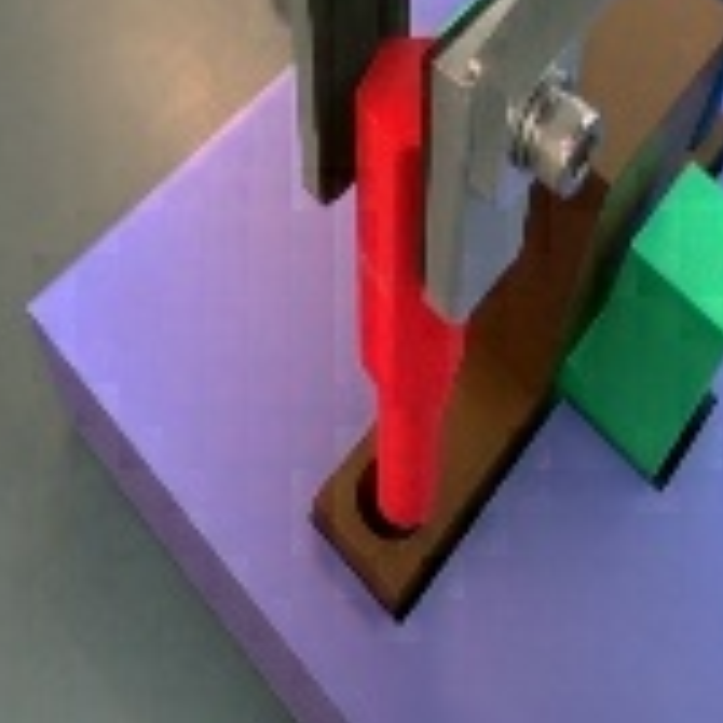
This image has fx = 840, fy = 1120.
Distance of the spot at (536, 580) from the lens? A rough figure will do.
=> 228 millimeters
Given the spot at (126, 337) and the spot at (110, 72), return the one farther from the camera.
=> the spot at (110, 72)
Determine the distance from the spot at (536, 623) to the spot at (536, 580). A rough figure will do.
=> 9 millimeters
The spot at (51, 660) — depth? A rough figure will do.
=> 265 millimeters
